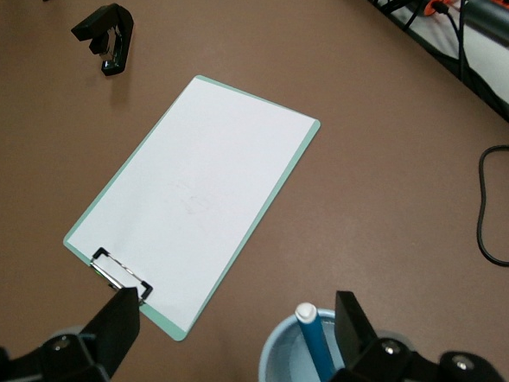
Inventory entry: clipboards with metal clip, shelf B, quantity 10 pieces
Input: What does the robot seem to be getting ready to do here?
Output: Possibly write or draw with a marker
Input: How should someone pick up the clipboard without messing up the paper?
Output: Hold it by its edges
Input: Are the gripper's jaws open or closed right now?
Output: Open, with a wide gap
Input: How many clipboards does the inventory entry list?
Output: The entry lists 10 pieces.
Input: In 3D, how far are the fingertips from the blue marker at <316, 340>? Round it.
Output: 4 inches away.
